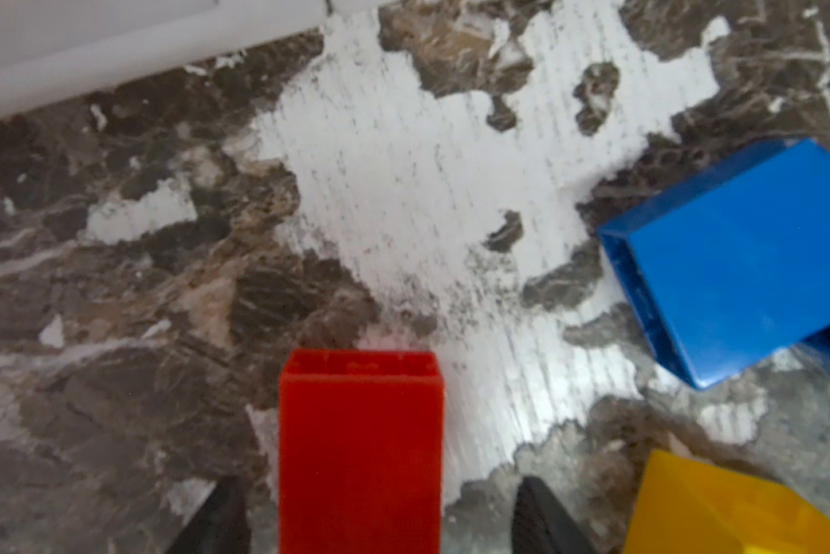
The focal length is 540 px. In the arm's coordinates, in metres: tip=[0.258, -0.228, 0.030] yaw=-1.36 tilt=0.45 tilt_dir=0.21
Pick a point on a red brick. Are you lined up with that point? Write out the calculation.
Red brick: pixel (359, 470)
Going straight down, the gripper lands at: (373, 483)
Gap right in the picture ~ -0.003 m
Gap up in the picture ~ 0.003 m
Picture right, in the arm's axes = (cos(yaw), sin(yaw)) = (cos(-1.36), sin(-1.36)) = (0.209, -0.978)
Picture up, in the arm's axes = (-sin(yaw), cos(yaw)) = (0.978, 0.209)
Move = gap right * picture right + gap up * picture up = -0.003 * (0.209, -0.978) + 0.003 * (0.978, 0.209) = (0.002, 0.004) m
Goal = tip + move = (0.258, -0.228) + (0.002, 0.004) = (0.260, -0.224) m
Length of the move = sqrt(0.002**2 + 0.004**2) = 0.004 m
Lined up (within 0.02 m)? 0.004 < 0.02, so yes
